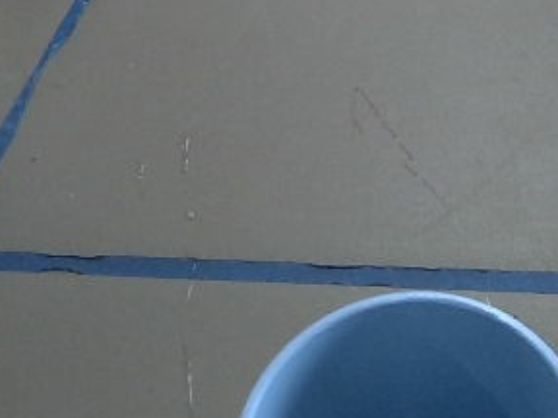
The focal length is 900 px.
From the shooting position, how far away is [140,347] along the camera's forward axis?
351 mm

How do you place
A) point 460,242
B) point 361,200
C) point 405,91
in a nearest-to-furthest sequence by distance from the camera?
point 460,242, point 361,200, point 405,91

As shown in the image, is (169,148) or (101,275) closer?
(101,275)

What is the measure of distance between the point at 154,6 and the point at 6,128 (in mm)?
105

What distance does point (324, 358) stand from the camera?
0.223 m

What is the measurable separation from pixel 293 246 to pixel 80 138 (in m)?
0.128

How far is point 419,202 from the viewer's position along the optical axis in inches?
14.67

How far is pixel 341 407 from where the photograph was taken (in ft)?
0.788

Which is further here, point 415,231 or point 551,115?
point 551,115

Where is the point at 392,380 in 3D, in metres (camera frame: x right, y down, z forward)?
(0.030, 0.046, 0.239)

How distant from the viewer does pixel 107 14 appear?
0.496 m

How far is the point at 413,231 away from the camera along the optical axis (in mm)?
363

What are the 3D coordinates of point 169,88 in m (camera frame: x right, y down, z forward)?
(-0.053, -0.060, 0.448)

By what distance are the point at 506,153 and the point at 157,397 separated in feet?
0.574

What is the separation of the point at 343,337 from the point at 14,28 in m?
0.346

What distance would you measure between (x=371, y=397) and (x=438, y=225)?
13.4cm

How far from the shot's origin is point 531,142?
383 millimetres

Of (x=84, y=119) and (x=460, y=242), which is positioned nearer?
(x=460, y=242)

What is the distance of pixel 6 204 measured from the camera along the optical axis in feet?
1.356

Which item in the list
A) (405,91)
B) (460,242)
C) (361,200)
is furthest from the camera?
(405,91)

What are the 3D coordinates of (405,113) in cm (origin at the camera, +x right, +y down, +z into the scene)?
(5.8, -4.4, 40.8)

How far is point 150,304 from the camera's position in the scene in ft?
1.192

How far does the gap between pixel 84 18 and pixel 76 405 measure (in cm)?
23.7
